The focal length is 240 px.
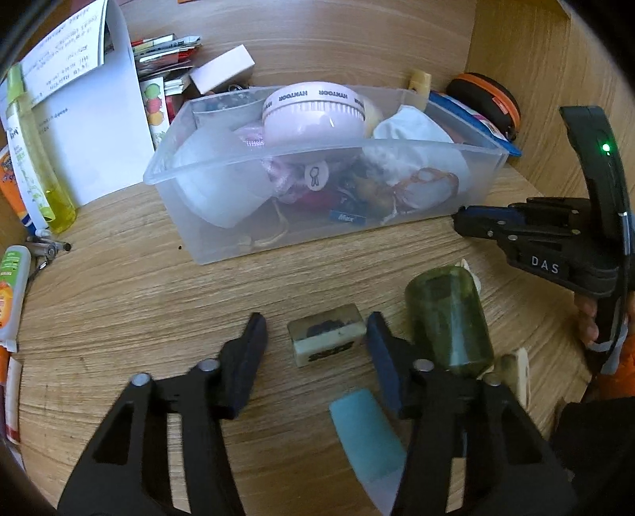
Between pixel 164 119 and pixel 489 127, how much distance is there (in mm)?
433

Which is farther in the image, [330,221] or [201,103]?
[201,103]

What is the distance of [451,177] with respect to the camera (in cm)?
15.9

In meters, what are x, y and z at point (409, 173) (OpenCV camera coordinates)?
(0.060, -0.054, 0.144)

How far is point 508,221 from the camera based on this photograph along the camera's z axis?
0.456ft

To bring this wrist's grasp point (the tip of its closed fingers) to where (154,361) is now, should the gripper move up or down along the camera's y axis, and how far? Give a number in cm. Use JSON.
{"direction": "down", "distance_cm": 2.4}

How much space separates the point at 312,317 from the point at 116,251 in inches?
6.78

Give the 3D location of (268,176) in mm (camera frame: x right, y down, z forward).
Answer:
(-25, -40, 115)

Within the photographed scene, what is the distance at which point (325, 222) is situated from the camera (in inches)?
6.28

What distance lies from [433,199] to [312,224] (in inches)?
3.91

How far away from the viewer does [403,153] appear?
0.127 m

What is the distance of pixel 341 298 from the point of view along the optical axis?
143 millimetres

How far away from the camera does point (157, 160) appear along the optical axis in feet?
0.332

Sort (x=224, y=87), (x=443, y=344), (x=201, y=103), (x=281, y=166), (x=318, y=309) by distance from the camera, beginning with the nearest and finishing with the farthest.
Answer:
(x=443, y=344)
(x=281, y=166)
(x=318, y=309)
(x=201, y=103)
(x=224, y=87)

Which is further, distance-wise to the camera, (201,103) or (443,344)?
(201,103)

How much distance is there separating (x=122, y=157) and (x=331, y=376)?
284 mm

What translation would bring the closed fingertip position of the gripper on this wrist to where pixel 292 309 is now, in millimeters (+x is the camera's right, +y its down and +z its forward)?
(-14, -5, 6)

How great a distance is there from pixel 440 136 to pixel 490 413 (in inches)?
8.07

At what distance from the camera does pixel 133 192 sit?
0.202 m

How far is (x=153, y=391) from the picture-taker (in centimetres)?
5.6

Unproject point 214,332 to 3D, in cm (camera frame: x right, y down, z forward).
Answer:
(-5.8, 4.2, 12.3)

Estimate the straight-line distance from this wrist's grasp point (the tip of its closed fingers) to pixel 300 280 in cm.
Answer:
3.0

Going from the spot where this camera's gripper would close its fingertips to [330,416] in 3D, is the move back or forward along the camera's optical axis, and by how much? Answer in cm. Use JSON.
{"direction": "back", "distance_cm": 3.1}

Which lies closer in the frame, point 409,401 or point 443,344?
point 409,401

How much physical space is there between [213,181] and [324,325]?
85mm

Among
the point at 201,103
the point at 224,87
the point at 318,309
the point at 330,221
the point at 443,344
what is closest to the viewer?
the point at 443,344

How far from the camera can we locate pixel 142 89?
153 mm
